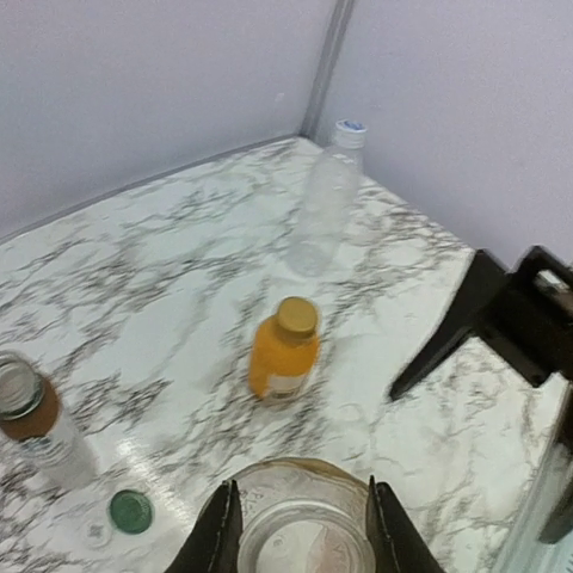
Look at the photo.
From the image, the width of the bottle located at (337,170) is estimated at 5.6 centimetres.
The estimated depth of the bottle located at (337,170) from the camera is 43.6 centimetres.
